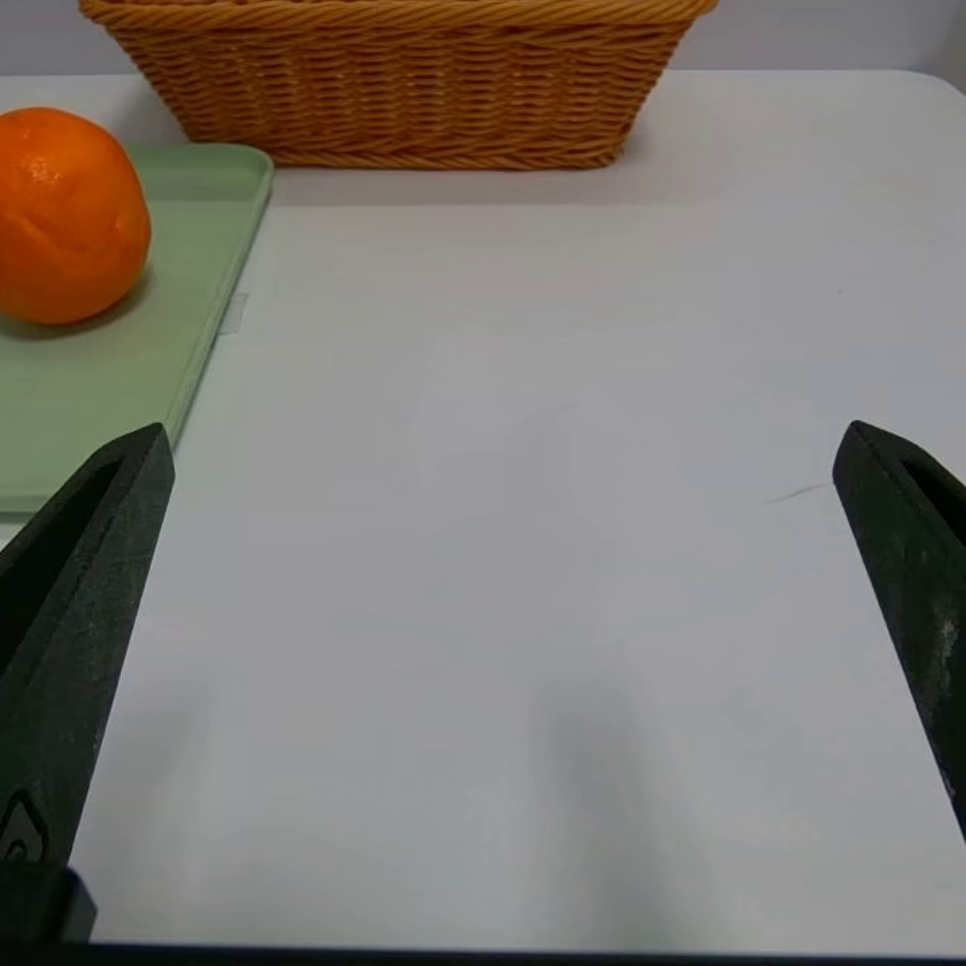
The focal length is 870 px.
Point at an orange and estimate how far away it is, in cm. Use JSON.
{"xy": [39, 192], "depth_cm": 29.5}
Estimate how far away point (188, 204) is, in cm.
42.2
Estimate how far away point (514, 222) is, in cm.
40.9
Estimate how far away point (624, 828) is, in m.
0.192
